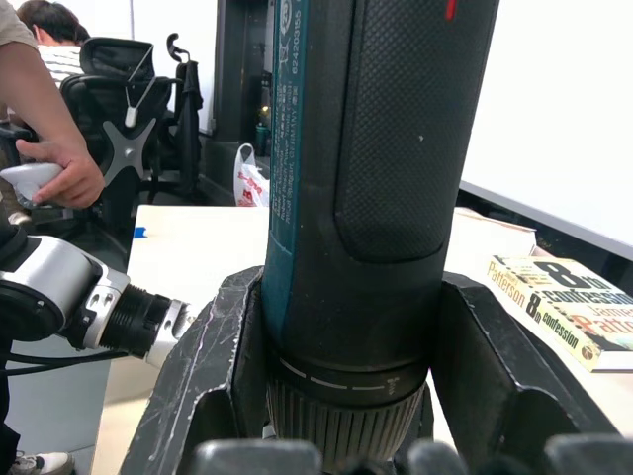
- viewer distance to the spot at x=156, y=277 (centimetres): 51.9
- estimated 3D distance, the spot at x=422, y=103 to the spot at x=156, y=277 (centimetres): 52.2
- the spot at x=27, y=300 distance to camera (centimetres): 26.6
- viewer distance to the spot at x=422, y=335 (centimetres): 7.7
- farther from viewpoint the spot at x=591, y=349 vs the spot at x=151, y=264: spot at x=151, y=264
